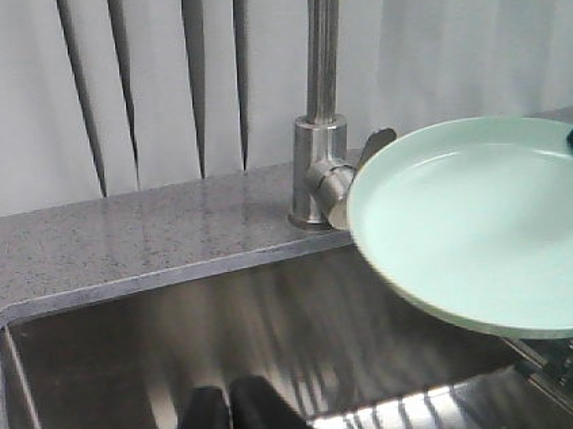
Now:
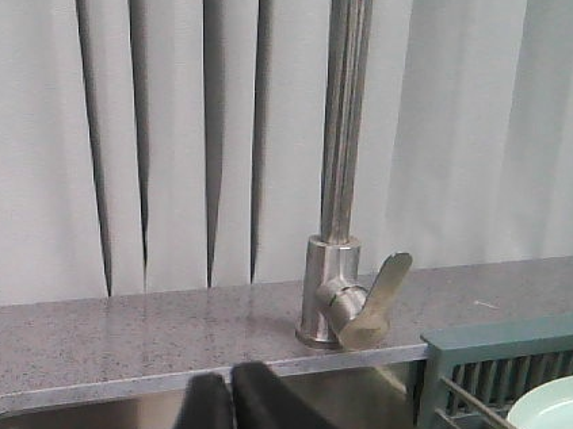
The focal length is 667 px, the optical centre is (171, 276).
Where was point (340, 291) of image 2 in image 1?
[329, 172]
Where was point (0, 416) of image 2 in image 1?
[10, 323]
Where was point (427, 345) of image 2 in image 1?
hidden
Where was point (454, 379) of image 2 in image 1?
hidden
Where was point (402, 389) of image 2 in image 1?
hidden
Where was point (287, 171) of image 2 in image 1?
[272, 49]
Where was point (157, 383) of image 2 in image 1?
[156, 279]
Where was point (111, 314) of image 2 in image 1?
[108, 215]
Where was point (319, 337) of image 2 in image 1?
[310, 219]
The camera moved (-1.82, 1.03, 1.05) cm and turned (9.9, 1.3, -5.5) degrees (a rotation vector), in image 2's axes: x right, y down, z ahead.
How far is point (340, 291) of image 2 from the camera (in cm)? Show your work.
Match in image 1: (329, 172)
Lens distortion: small
Without the rotation = (329, 172) rotated by (-9.9, -1.3, 5.5) degrees = (315, 303)
Parallax in x = 315 - 340 = -25 px
Pixels from centre = 315 - 171 = 144 px
Depth = (focal length * move right - pixels from centre * move ahead) / parallax = (667 * (-1.82) - 144 * 1.05) / (-25) = (-1213.94 - 151.2) / (-25) = -1365.14 / (-25) = 54.6 cm
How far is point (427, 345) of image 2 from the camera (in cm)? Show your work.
Match in image 1: hidden, so can't triangulate
Estimated depth ~ 58.1 cm
